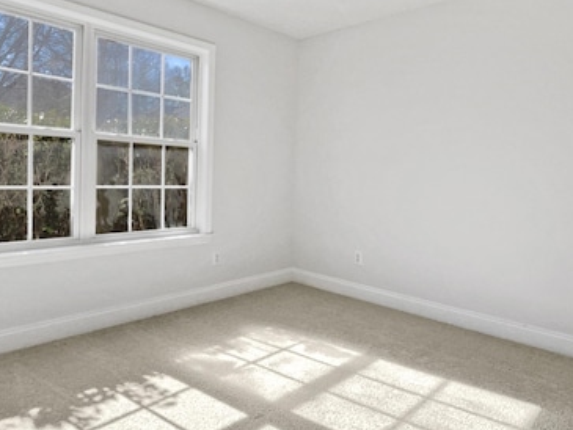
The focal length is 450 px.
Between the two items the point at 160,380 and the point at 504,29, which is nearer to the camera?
the point at 160,380

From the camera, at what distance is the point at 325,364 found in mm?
2856

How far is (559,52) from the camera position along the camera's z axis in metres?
2.96

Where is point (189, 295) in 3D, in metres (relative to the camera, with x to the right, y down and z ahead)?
(-0.83, 0.67, 3.87)

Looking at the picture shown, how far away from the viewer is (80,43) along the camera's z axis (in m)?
3.13

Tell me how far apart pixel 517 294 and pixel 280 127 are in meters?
2.61

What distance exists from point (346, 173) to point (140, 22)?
2228 mm

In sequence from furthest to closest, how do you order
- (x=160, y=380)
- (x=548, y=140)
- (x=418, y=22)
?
(x=418, y=22) > (x=548, y=140) > (x=160, y=380)

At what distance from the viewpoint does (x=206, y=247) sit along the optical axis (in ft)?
13.2

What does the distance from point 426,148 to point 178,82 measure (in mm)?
2188

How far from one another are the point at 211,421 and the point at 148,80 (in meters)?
2.60

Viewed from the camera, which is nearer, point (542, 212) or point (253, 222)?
point (542, 212)

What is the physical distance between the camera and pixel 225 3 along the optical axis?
3719 millimetres

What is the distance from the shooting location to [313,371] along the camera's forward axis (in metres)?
2.76

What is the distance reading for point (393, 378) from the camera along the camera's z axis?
2.68 meters

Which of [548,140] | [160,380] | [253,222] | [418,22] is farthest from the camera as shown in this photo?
[253,222]

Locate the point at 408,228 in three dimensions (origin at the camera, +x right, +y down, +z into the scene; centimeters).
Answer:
(107, 10, 388)

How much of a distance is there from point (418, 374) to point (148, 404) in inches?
60.6

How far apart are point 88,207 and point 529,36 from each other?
11.2 feet

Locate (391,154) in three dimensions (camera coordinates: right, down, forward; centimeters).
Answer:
(94, -55, 395)

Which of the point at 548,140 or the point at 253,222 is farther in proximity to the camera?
the point at 253,222

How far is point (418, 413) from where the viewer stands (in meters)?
2.30

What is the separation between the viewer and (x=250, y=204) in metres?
4.36
